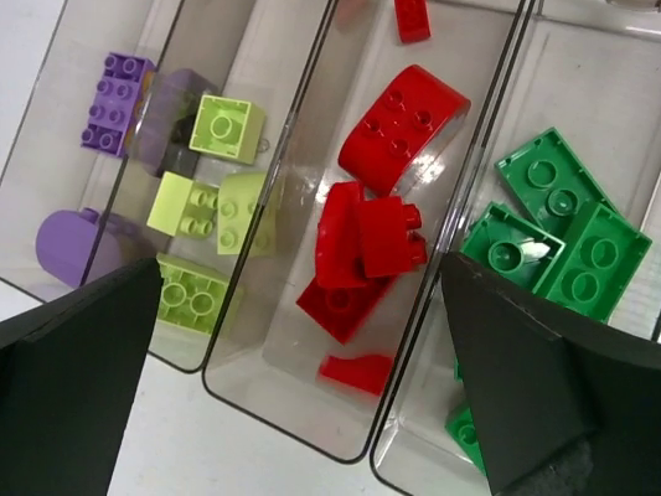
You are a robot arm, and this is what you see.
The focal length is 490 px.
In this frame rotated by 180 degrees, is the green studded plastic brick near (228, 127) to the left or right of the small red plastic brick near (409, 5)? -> right
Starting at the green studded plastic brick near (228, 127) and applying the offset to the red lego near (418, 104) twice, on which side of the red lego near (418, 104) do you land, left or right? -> right
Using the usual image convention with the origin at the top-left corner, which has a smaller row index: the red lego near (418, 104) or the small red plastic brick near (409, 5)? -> the small red plastic brick
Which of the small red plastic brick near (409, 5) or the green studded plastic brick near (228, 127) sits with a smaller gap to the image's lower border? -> the green studded plastic brick
